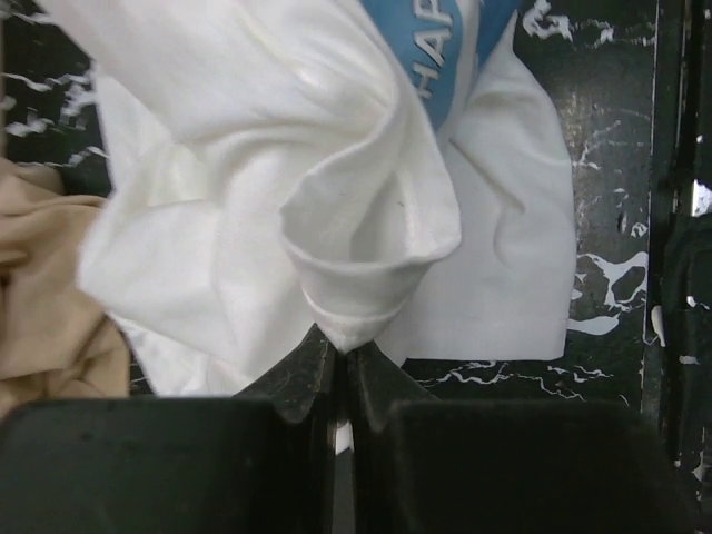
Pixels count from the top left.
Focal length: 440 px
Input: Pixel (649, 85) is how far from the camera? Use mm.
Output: 194 mm
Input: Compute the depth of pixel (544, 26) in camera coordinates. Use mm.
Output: 203 mm
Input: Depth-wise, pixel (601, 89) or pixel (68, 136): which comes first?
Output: pixel (601, 89)
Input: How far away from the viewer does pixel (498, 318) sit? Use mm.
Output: 197 mm
